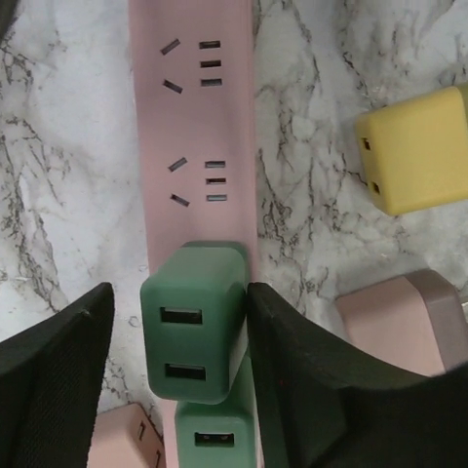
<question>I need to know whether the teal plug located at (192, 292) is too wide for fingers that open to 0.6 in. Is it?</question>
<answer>yes</answer>
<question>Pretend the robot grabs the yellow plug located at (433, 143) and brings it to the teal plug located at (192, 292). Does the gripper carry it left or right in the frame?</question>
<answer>left</answer>
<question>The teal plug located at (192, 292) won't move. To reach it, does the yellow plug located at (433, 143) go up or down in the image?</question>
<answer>down</answer>
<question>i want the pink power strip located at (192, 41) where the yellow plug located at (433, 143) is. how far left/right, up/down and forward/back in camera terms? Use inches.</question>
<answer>right 3.4 in, down 1.4 in, back 0.0 in</answer>
